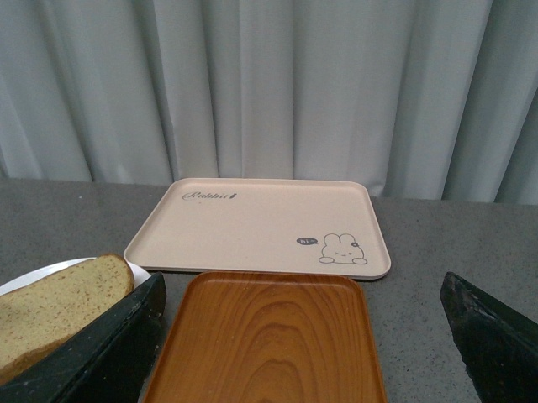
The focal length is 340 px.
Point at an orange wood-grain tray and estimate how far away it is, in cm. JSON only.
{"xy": [267, 337], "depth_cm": 36.8}
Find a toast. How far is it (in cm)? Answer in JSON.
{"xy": [44, 312], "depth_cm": 31.7}
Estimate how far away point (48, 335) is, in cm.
29.4
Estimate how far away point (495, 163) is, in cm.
59.3
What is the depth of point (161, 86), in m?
0.595
